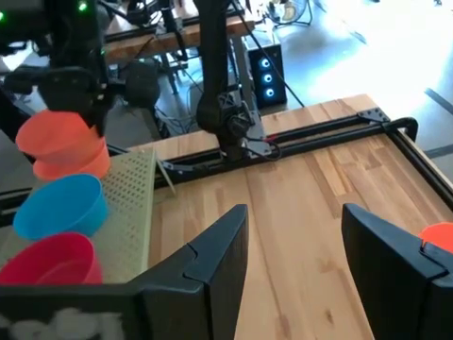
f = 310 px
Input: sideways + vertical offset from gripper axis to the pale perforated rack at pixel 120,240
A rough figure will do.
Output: 9 inches to the left, 7 inches down
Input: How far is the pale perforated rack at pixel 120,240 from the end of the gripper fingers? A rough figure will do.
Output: 16 inches
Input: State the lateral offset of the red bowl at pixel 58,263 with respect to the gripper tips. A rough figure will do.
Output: 12 inches to the left
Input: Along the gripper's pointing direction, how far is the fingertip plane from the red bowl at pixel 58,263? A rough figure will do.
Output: 9 inches
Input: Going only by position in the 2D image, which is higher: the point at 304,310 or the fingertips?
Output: the fingertips
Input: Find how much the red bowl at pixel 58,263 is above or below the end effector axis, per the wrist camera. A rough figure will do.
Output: 8 inches down
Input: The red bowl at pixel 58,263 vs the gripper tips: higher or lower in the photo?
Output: lower
